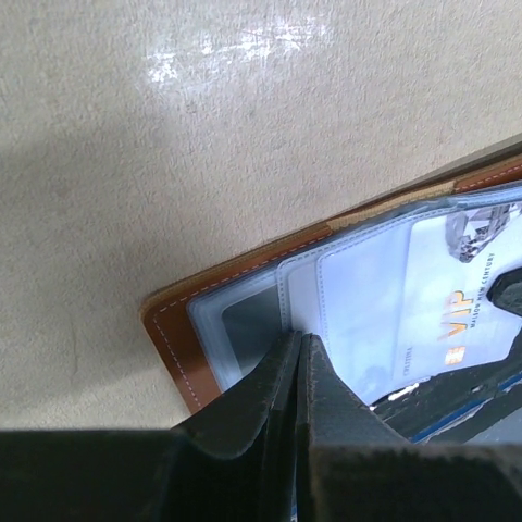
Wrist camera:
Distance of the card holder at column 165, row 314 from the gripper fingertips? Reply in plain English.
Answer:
Around 44 millimetres, I'd say.
